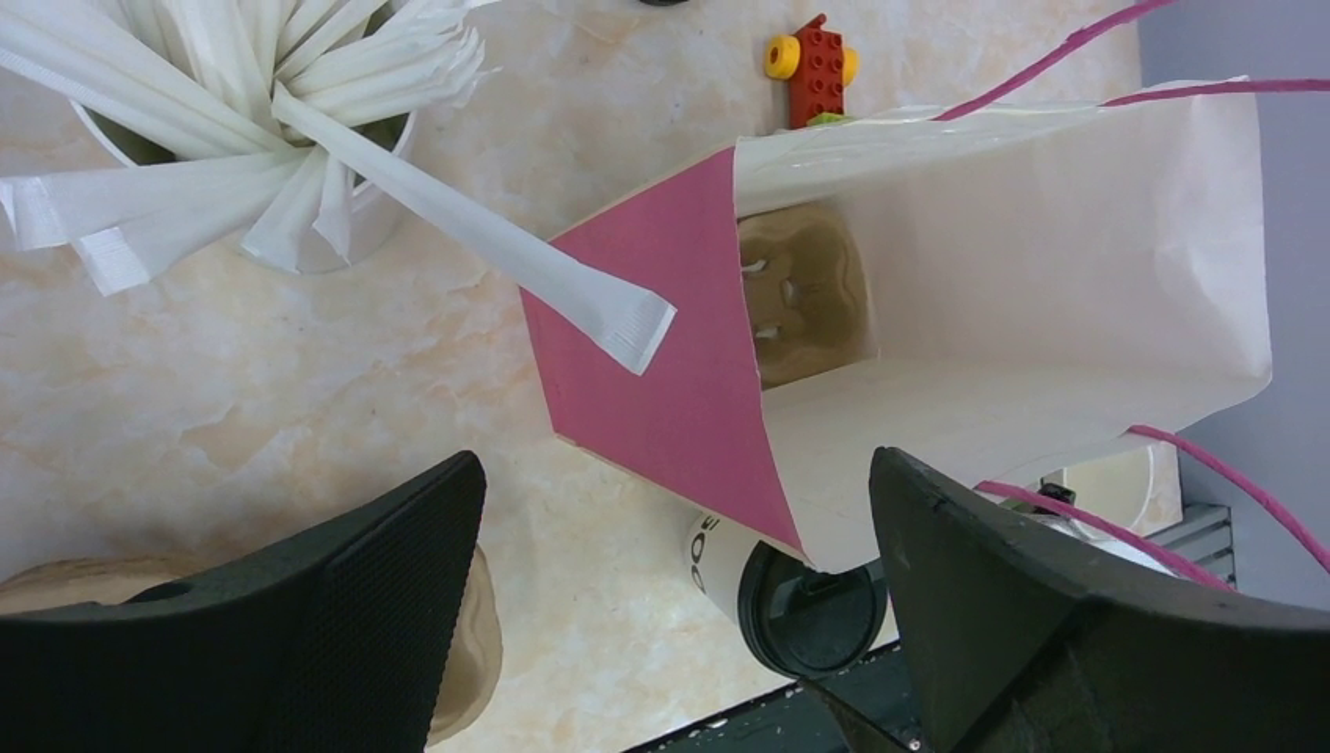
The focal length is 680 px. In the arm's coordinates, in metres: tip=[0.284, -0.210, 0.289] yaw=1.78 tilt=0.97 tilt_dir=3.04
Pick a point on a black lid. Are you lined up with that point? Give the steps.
Black lid: pixel (810, 612)
Where the gripper would land, going straight down: (484, 425)
Gap right in the picture ≈ 0.150 m
Gap up in the picture ≈ -0.095 m
Picture right, in the arm's axes = (cos(yaw), sin(yaw)) = (cos(1.78), sin(1.78)) = (-0.208, 0.978)
Picture up, in the arm's axes = (-sin(yaw), cos(yaw)) = (-0.978, -0.208)
Move = gap right × picture right + gap up × picture up = 0.150 × (-0.208, 0.978) + (-0.095) × (-0.978, -0.208) = (0.062, 0.166) m
Target = tip + move = (0.284, -0.210) + (0.062, 0.166) = (0.346, -0.044) m
Distance to move = √(0.062² + 0.166²) = 0.177 m
Lined up (within 0.02 m)? 0.177 ≥ 0.02, so no
